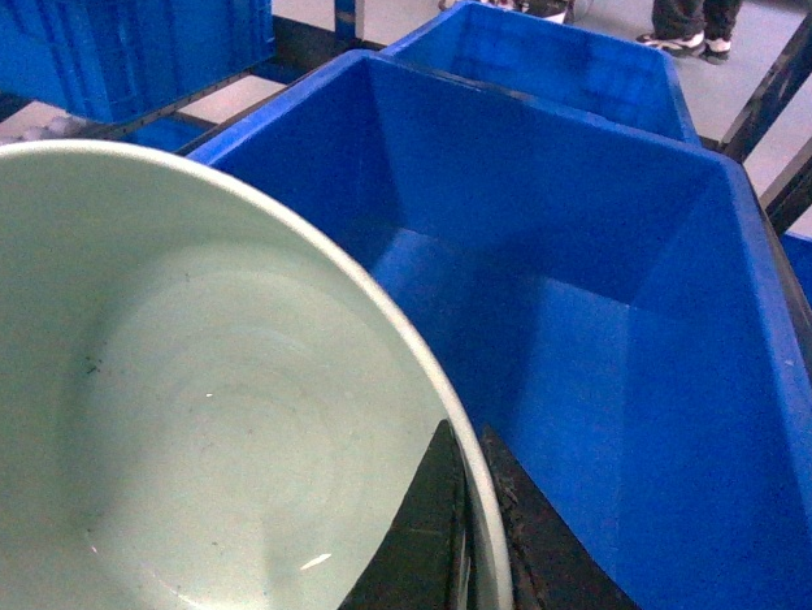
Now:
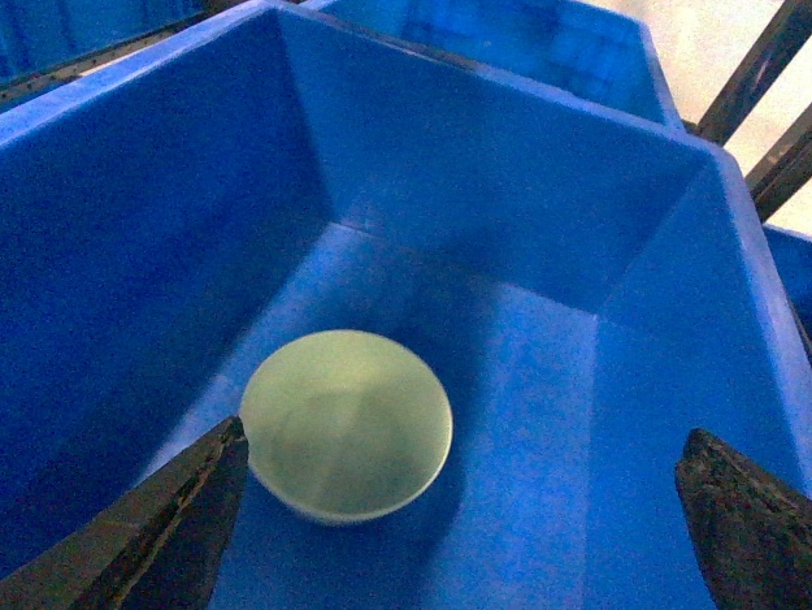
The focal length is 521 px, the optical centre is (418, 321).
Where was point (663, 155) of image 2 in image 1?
[681, 165]
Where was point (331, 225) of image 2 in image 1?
[401, 230]
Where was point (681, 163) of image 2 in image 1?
[697, 171]
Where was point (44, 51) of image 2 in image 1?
[160, 95]
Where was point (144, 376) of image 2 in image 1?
hidden
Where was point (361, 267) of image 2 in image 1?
[427, 264]
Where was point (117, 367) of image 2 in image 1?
hidden
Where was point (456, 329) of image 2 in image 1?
[509, 314]
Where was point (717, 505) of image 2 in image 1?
on the gripper
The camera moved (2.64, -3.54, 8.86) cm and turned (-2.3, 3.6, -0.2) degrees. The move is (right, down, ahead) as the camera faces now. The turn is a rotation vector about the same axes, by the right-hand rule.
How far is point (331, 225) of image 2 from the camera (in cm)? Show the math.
Same point in image 1: (401, 230)
Lens distortion: small
Corrected for the turn = (401, 230) rotated by (2.3, -3.6, 0.2) degrees = (368, 208)
Disparity in x = 368 - 331 = 37 px
Pixels from centre = 368 - 418 = -50 px
Depth = (focal length * move right - pixels from centre * move ahead) / disparity = (521 * 2.64 - (-50) * 8.86) / 37 = (1375.44 - (-443)) / 37 = 1818.44 / 37 = 49.1 cm
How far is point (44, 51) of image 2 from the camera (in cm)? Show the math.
Same point in image 1: (160, 95)
Lens distortion: small
Corrected for the turn = (160, 95) rotated by (2.3, -3.6, 0.2) degrees = (113, 60)
Disparity in x = 113 - 44 = 69 px
Pixels from centre = 113 - 418 = -305 px
Depth = (focal length * move right - pixels from centre * move ahead) / disparity = (521 * 2.64 - (-305) * 8.86) / 69 = (1375.44 - (-2702.3)) / 69 = 4077.74 / 69 = 59.1 cm
